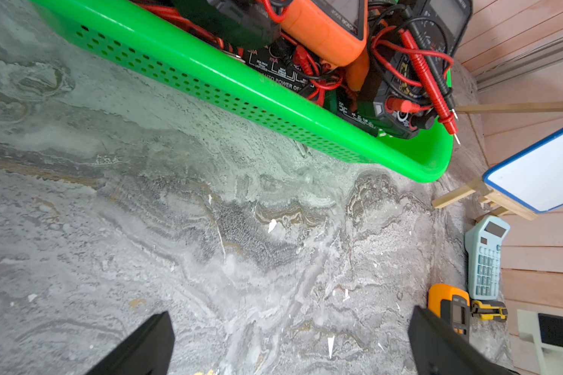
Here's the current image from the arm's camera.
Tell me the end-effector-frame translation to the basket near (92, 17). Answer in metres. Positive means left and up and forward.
(+0.07, +0.10, +0.04)
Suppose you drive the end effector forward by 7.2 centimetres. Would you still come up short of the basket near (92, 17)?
No.
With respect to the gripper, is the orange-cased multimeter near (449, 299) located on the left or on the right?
right
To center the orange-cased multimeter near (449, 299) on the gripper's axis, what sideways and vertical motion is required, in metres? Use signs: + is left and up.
(-0.22, -0.22)
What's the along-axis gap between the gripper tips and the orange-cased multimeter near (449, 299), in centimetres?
18
